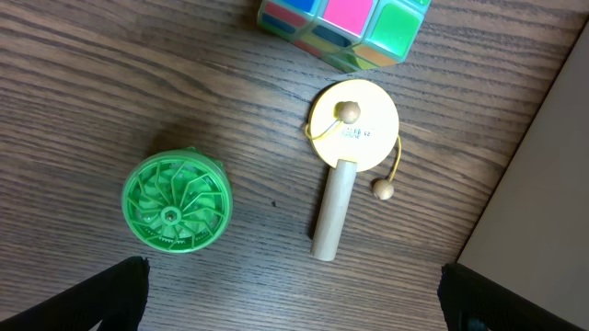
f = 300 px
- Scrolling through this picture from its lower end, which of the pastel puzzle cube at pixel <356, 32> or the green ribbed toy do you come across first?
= the green ribbed toy
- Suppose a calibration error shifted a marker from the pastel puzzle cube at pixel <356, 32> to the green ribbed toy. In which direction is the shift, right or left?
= left
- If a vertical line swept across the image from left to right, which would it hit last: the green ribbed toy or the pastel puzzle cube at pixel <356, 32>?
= the pastel puzzle cube
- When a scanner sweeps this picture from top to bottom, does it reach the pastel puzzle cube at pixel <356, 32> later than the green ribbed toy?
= no
